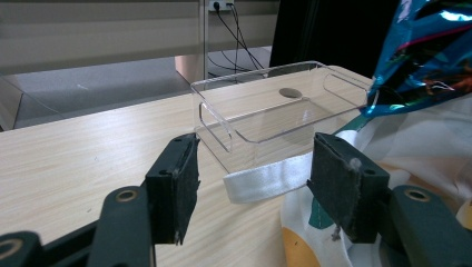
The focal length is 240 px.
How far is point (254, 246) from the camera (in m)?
0.235
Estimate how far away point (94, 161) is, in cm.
31.0
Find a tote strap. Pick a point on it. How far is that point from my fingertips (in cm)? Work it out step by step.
Where the fingertips would meet: at (256, 149), depth ≈ 11.4 cm
Tote strap: at (267, 180), depth ≈ 17.3 cm
Forward = object depth - fingertip depth = 17.3 - 11.4 = 5.9 cm
Right of the fingertips ≈ 1.3 cm
Down from the fingertips ≈ 2.6 cm
Straight-line distance = sqrt(forward^2 + right^2 + down^2) = sqrt(5.9^2 + 1.3^2 + 2.6^2) = 6.6 cm
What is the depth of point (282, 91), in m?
0.457
